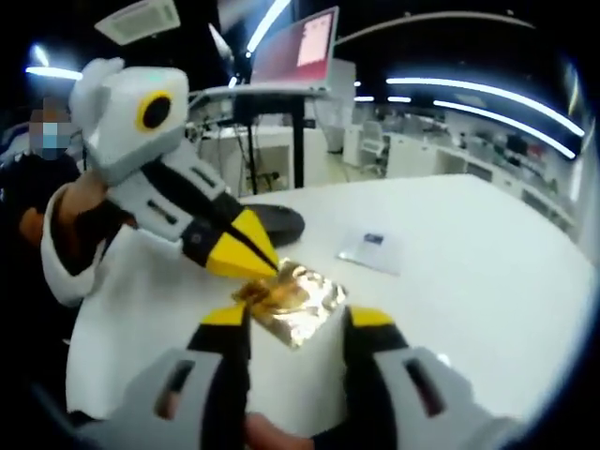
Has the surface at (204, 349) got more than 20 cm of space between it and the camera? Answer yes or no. no
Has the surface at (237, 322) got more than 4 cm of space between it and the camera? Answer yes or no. yes
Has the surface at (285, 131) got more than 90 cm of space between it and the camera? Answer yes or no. yes
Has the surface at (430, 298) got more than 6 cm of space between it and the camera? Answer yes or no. yes
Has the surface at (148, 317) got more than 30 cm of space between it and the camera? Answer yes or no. no
